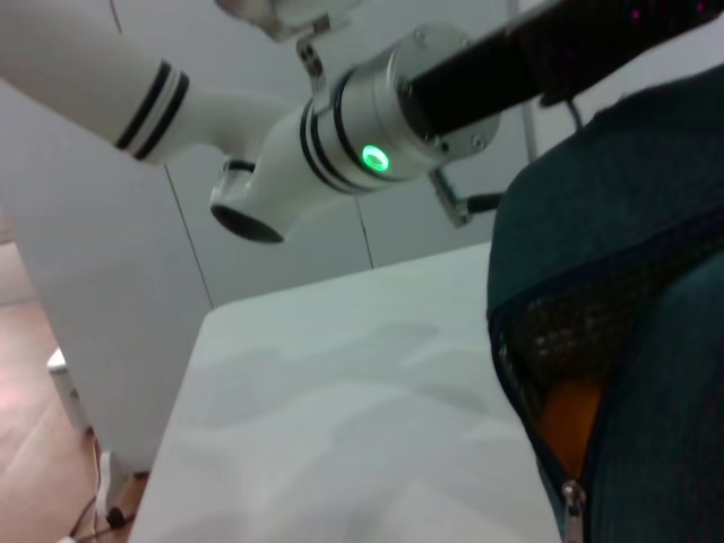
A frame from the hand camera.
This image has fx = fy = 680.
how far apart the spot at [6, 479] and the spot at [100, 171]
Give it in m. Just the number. 1.07
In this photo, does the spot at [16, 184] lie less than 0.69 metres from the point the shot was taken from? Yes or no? No.
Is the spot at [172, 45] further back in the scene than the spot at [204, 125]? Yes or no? Yes.
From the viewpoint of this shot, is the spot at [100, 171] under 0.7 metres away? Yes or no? No.
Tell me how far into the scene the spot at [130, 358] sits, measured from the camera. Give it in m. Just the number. 1.55
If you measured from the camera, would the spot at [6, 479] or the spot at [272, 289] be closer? spot at [272, 289]
